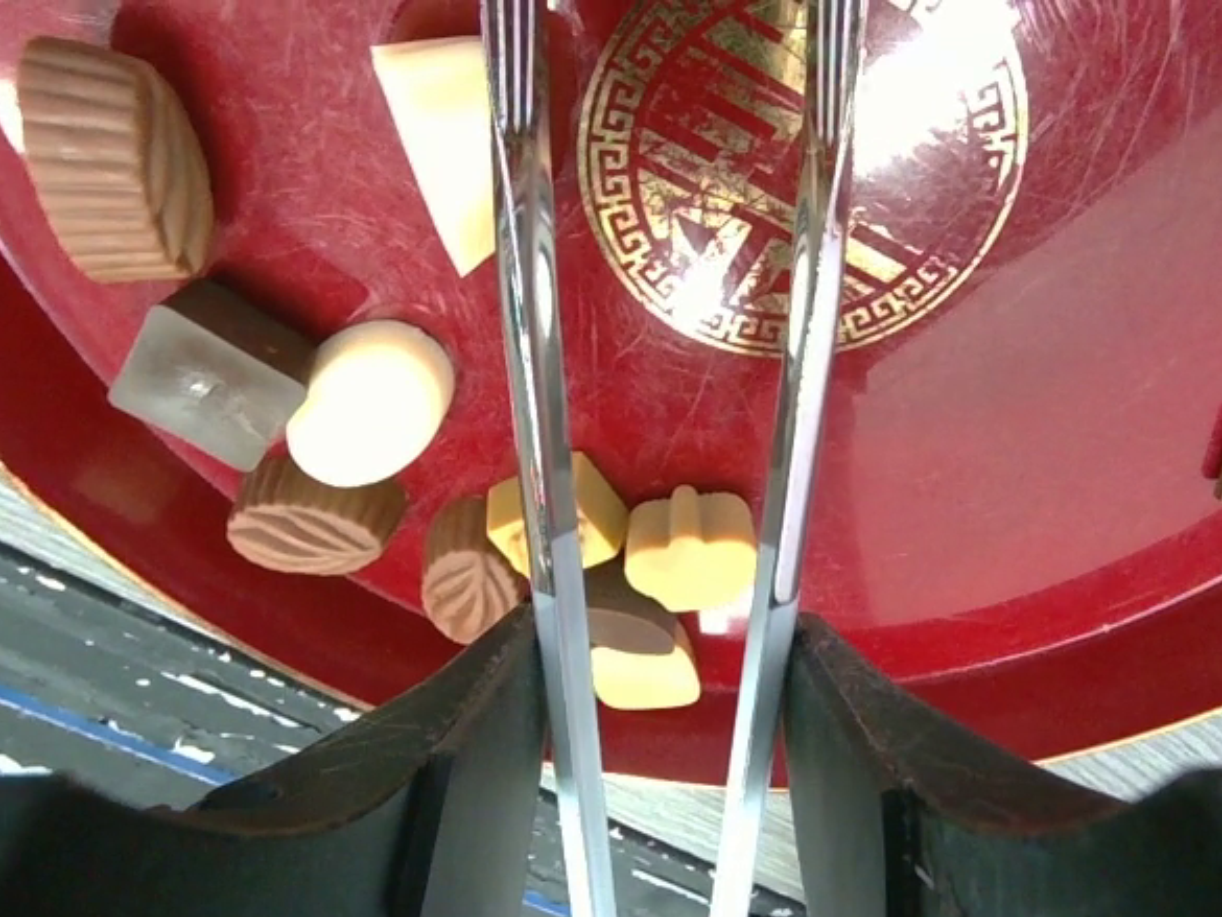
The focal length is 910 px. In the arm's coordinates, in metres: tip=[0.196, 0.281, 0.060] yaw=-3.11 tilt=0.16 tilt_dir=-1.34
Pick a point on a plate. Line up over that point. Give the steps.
Plate: pixel (1141, 272)
Where the gripper would land: (670, 448)
Gap right in the image ≈ 0.081 m
Gap up in the image ≈ 0.040 m
Image right, in the arm's axes = (cos(yaw), sin(yaw)) = (cos(-3.11), sin(-3.11)) = (-1.000, -0.032)
Image up, in the arm's axes = (-sin(yaw), cos(yaw)) = (0.032, -1.000)
Move = gap right × image right + gap up × image up = 0.081 × (-1.000, -0.032) + 0.040 × (0.032, -1.000) = (-0.080, -0.043) m
Goal = tip + move = (0.196, 0.281) + (-0.080, -0.043) = (0.116, 0.238) m
Distance to move = √((-0.080)² + (-0.043)²) = 0.091 m
Already lined up (within 0.02 m)? 0.091 ≥ 0.02, so no
